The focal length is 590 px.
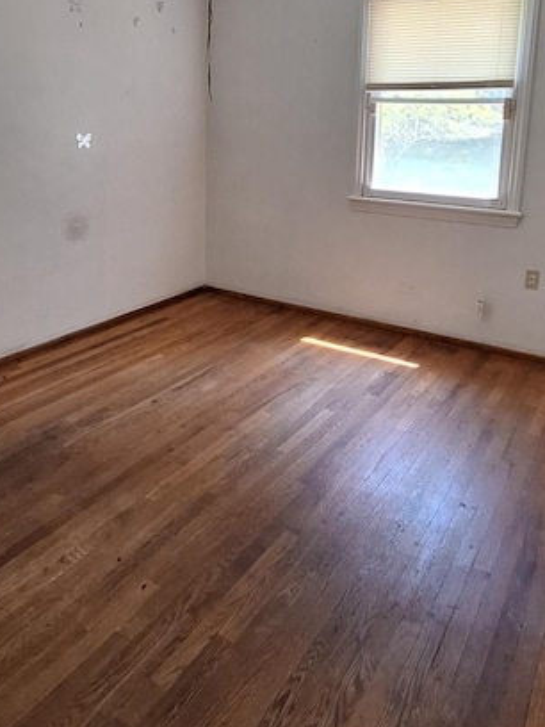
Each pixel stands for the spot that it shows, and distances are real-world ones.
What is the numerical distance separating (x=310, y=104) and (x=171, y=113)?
0.96 m

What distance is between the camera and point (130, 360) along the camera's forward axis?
3387mm

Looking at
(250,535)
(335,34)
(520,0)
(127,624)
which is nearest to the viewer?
(127,624)

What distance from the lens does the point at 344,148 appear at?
3.61 m

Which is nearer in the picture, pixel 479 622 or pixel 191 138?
pixel 479 622

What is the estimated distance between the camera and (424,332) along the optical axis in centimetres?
379

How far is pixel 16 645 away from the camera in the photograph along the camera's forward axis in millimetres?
1730

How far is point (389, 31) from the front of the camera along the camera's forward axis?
10.5 ft

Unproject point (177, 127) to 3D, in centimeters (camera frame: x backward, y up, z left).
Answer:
(-384, 168, 67)

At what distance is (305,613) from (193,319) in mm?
2462

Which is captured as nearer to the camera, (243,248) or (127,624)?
(127,624)

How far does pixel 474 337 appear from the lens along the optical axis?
11.9ft

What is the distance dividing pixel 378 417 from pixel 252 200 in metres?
2.00

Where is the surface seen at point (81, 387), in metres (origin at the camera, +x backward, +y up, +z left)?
(-3.07, -0.08, 0.97)

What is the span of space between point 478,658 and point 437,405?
1.40m

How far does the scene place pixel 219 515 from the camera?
2218 mm

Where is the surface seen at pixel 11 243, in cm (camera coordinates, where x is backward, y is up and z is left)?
(-308, 68, 141)

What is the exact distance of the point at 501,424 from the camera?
2849 millimetres

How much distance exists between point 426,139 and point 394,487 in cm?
208

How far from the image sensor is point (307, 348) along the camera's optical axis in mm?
3608

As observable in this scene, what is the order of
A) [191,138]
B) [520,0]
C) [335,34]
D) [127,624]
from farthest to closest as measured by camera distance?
1. [191,138]
2. [335,34]
3. [520,0]
4. [127,624]

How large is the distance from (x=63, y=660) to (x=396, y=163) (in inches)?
117
